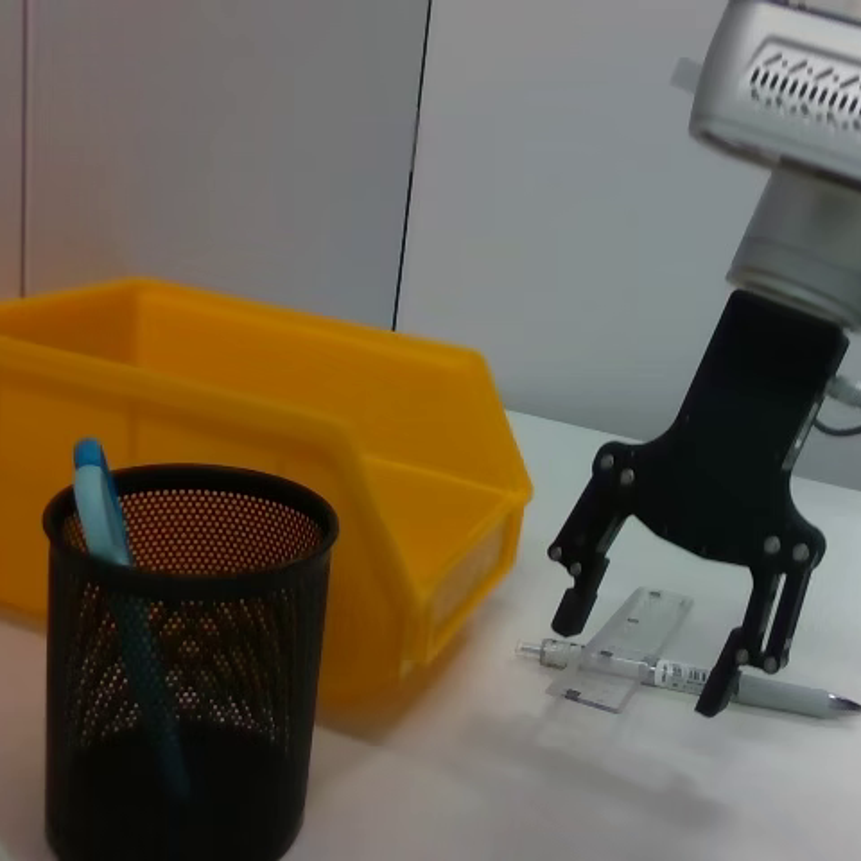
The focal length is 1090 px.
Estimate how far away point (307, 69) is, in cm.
65.8
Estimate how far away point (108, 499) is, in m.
0.304
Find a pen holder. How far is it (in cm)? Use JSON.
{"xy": [185, 684], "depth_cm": 30.1}
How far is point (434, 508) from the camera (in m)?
0.510
